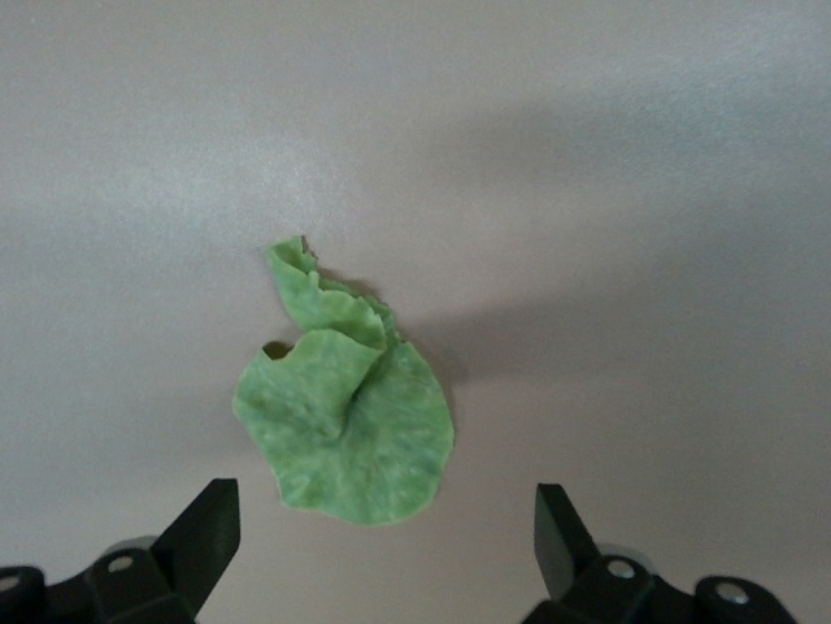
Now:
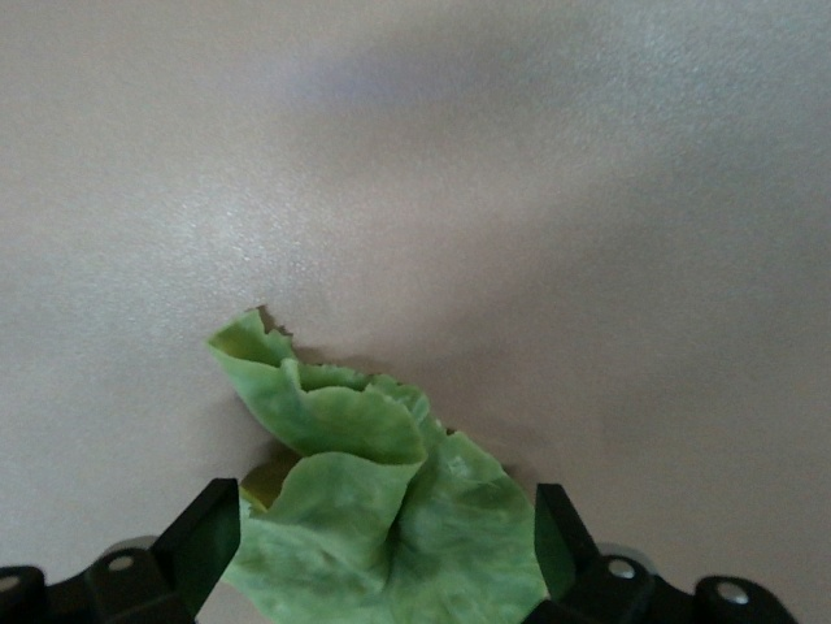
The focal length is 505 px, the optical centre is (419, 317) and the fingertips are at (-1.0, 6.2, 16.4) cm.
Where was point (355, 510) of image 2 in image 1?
[334, 372]
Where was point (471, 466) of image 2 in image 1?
[412, 366]
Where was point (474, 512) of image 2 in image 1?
[408, 398]
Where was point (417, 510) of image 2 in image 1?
[371, 388]
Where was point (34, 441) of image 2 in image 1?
[131, 292]
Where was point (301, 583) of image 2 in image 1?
[286, 421]
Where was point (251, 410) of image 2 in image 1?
[282, 299]
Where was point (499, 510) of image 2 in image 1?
[424, 400]
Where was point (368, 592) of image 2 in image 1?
[328, 436]
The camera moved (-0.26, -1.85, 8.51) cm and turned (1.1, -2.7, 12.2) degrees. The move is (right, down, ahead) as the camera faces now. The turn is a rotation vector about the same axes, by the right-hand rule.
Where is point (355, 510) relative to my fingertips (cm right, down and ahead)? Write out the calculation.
Same point in image 1: (334, 372)
Lens distortion: small
Corrected for the turn = (334, 372) rotated by (-1.1, 2.7, -12.2) degrees = (372, 396)
Shift in y = 396 - 510 = -114 px
Pixels from centre = 396 - 317 = 79 px
Depth = (focal length * move down - pixels from centre * move ahead) / shift = (505 * (-1.85) - 79 * 8.51) / (-114) = (-934.25 - 672.29) / (-114) = -1606.54 / (-114) = 14.1 cm
Right of the camera = (x - centre x) * depth / focal length = (355 - 419) * 14.1 / 505 = -1.8 cm
Down from the camera = (y - centre y) * depth / focal length = (510 - 317) * 14.1 / 505 = 5.4 cm
From the fingertips = (right, down, depth) - fingertips = (-1.8, 5.4, 14.1) - (-1.0, 6.2, 16.4) = (-0.8, -0.8, -2.3) cm
Is that point where the fingertips would close? maybe
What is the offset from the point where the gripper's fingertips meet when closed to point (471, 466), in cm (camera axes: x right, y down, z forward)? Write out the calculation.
Same point in image 1: (412, 366)
Lens distortion: small
Corrected for the turn = (412, 366) rotated by (-1.1, 2.7, -12.2) degrees = (447, 374)
Shift in y = 374 - 466 = -92 px
Pixels from centre = 374 - 317 = 57 px
Depth = (focal length * move down - pixels from centre * move ahead) / shift = (505 * (-1.85) - 57 * 8.51) / (-92) = (-934.25 - 485.07) / (-92) = -1419.32 / (-92) = 15.4 cm
Right of the camera = (x - centre x) * depth / focal length = (471 - 419) * 15.4 / 505 = 1.6 cm
Down from the camera = (y - centre y) * depth / focal length = (466 - 317) * 15.4 / 505 = 4.5 cm
From the fingertips = (right, down, depth) - fingertips = (1.6, 4.5, 15.4) - (-1.0, 6.2, 16.4) = (2.6, -1.7, -1.0) cm
Is that point where the fingertips would close? maybe
